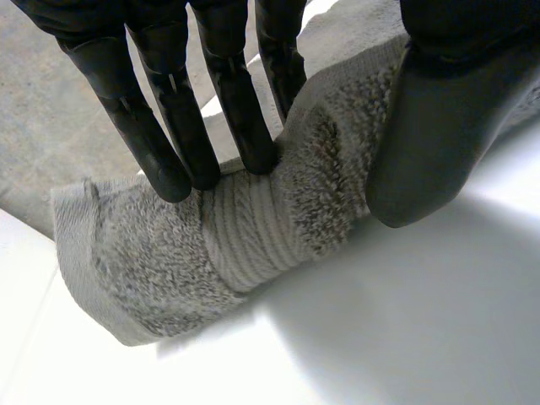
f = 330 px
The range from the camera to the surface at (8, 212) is 58.4 centimeters.
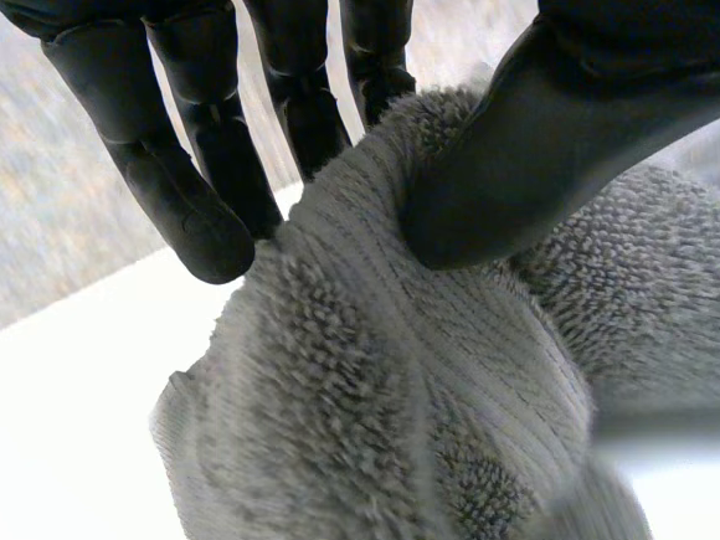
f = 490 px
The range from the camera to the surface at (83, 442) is 37.1 centimeters.
